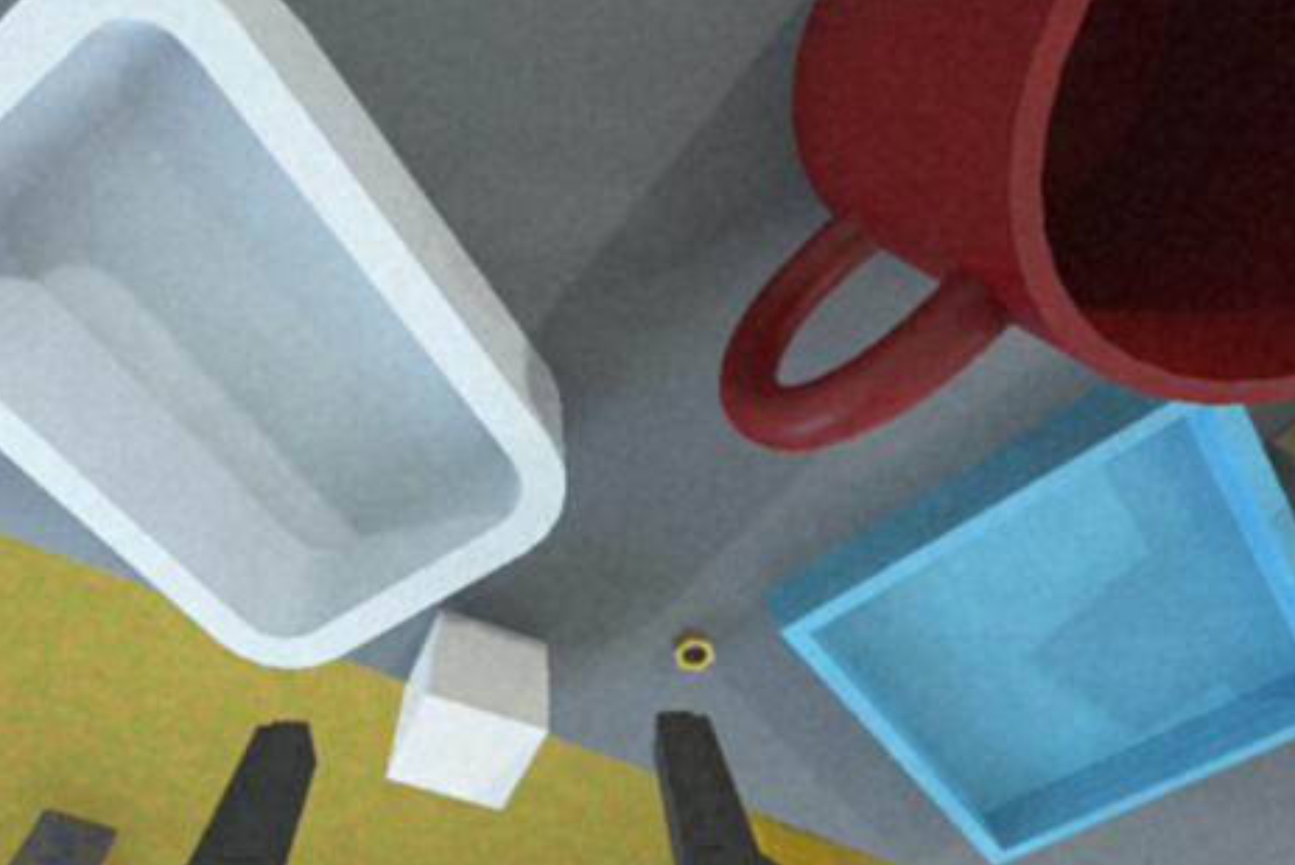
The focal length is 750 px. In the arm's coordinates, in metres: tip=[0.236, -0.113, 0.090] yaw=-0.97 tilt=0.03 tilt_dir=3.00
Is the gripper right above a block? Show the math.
Block: at (471, 712)
Going straight down, the gripper lands at: (498, 570)
Gap right in the picture ≈ -0.005 m
Gap up in the picture ≈ -0.017 m
Picture right, in the arm's axes = (cos(yaw), sin(yaw)) = (cos(-0.97), sin(-0.97)) = (0.565, -0.825)
Picture up, in the arm's axes = (-sin(yaw), cos(yaw)) = (0.825, 0.565)
Move = gap right · picture right + gap up · picture up = -0.005 · (0.565, -0.825) + (-0.017) · (0.825, 0.565) = (-0.017, -0.005) m
Goal = tip + move = (0.236, -0.113) + (-0.017, -0.005) = (0.219, -0.118) m
Distance to move = √((-0.017)² + (-0.005)²) = 0.018 m
Lined up (within 0.02 m)? 0.018 < 0.02, so yes
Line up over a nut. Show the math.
Nut: at (686, 642)
Going straight down, the gripper lands at: (498, 570)
Gap right in the picture ≈ 0.048 m
Gap up in the picture ≈ -0.020 m
Picture right, in the arm's axes = (cos(yaw), sin(yaw)) = (cos(-0.97), sin(-0.97)) = (0.565, -0.825)
Picture up, in the arm's axes = (-sin(yaw), cos(yaw)) = (0.825, 0.565)
Move = gap right · picture right + gap up · picture up = 0.048 · (0.565, -0.825) + (-0.020) · (0.825, 0.565) = (0.011, -0.051) m
Goal = tip + move = (0.236, -0.113) + (0.011, -0.051) = (0.247, -0.164) m
Distance to move = √(0.011² + (-0.051)²) = 0.052 m
Already lined up (within 0.02 m)? 0.052 ≥ 0.02, so no
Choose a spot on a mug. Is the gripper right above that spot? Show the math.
Mug: at (1167, 124)
Going straight down, the gripper lands at: (498, 570)
Gap right in the picture ≈ 0.122 m
Gap up in the picture ≈ 0.102 m
Picture right, in the arm's axes = (cos(yaw), sin(yaw)) = (cos(-0.97), sin(-0.97)) = (0.565, -0.825)
Picture up, in the arm's axes = (-sin(yaw), cos(yaw)) = (0.825, 0.565)
Move = gap right · picture right + gap up · picture up = 0.122 · (0.565, -0.825) + 0.102 · (0.825, 0.565) = (0.153, -0.043) m
Goal = tip + move = (0.236, -0.113) + (0.153, -0.043) = (0.389, -0.156) m
Distance to move = √(0.153² + (-0.043)²) = 0.159 m
Lined up (within 0.02 m)? 0.159 ≥ 0.02, so no
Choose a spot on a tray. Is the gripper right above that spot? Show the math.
Tray: at (205, 309)
Going straight down, the gripper lands at: (498, 570)
Gap right in the picture ≈ -0.057 m
Gap up in the picture ≈ 0.071 m
Picture right, in the arm's axes = (cos(yaw), sin(yaw)) = (cos(-0.97), sin(-0.97)) = (0.565, -0.825)
Picture up, in the arm's axes = (-sin(yaw), cos(yaw)) = (0.825, 0.565)
Move = gap right · picture right + gap up · picture up = -0.057 · (0.565, -0.825) + 0.071 · (0.825, 0.565) = (0.026, 0.087) m
Goal = tip + move = (0.236, -0.113) + (0.026, 0.087) = (0.262, -0.026) m
Distance to move = √(0.026² + 0.087²) = 0.091 m
Lined up (within 0.02 m)? 0.091 ≥ 0.02, so no
